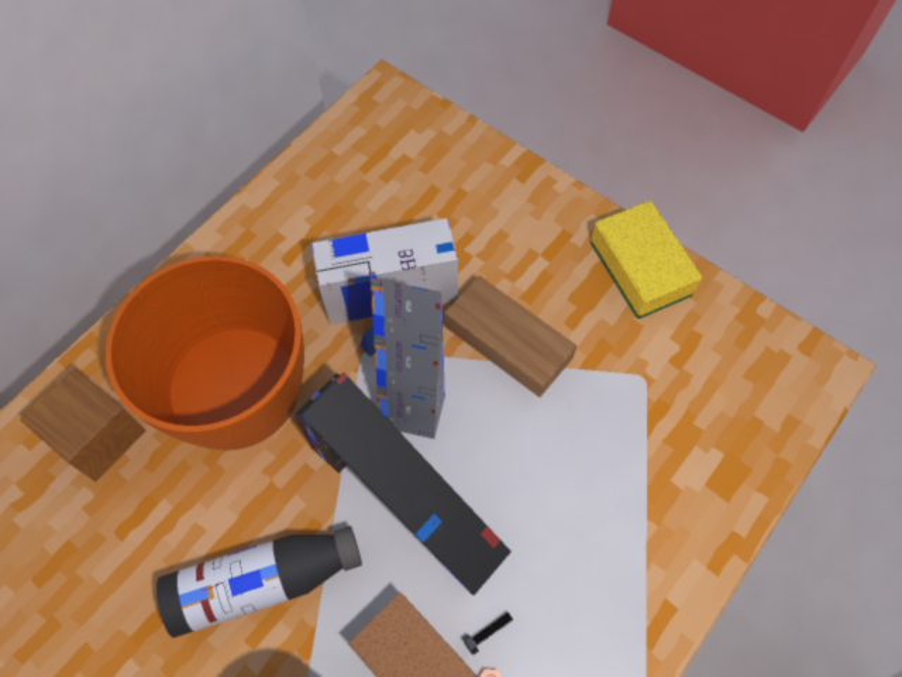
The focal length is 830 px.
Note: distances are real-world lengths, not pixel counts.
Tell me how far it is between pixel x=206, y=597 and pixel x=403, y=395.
197 mm

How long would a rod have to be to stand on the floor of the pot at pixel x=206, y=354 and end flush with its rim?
89 mm

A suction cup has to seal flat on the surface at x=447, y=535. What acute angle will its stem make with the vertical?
30 degrees

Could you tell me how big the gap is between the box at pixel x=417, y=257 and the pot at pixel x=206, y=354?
26 mm

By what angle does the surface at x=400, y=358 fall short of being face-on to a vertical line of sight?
78 degrees

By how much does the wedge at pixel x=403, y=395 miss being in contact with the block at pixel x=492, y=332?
48 mm

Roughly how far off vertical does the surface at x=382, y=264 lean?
89 degrees

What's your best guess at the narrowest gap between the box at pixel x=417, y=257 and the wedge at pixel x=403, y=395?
65 mm

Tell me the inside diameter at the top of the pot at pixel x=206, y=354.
133 mm

